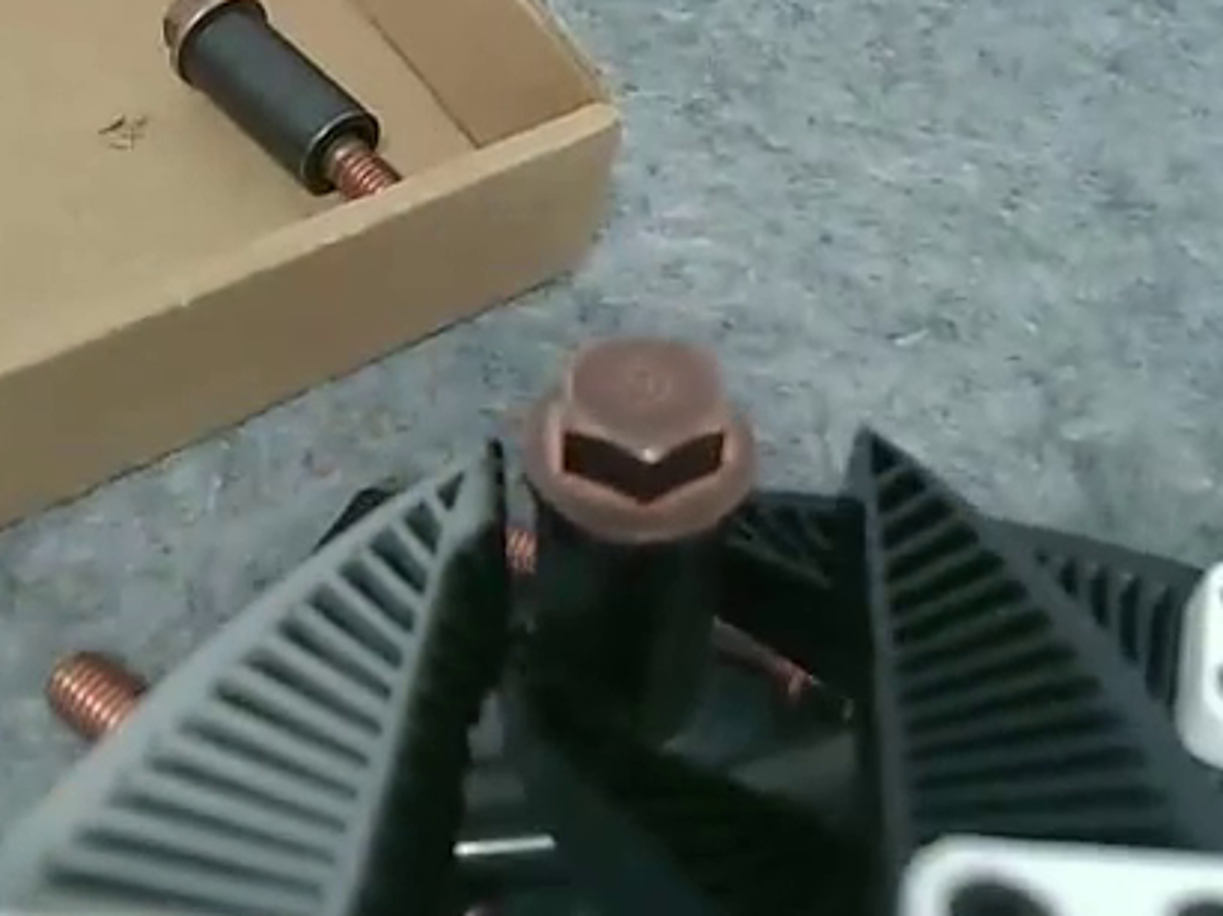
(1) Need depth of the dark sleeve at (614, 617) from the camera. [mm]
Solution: 115 mm
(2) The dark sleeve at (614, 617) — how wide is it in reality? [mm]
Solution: 16 mm
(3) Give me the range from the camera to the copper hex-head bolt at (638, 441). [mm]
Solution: 107 mm
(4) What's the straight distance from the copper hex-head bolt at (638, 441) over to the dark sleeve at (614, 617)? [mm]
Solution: 18 mm
